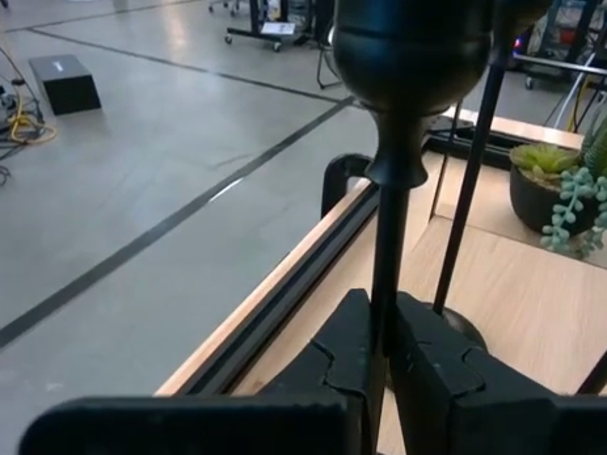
The spot at pixel (346, 300) or the spot at pixel (254, 349): which one is farther away from the camera?
=> the spot at pixel (254, 349)
The spot at pixel (106, 316) or the spot at pixel (278, 435): which one is farther away from the camera?
=> the spot at pixel (106, 316)
The spot at pixel (443, 437) or the spot at pixel (460, 316): which one is farther away from the camera?
=> the spot at pixel (460, 316)
What distance is the spot at pixel (411, 51) from the camera at (cm)? No need to be exact. Write numbers in words.
=> seven centimetres
What's the distance between the spot at pixel (278, 435) and the spot at pixel (460, 316) (cm)? No need to be exact. Write numbers in words.
=> twenty-five centimetres
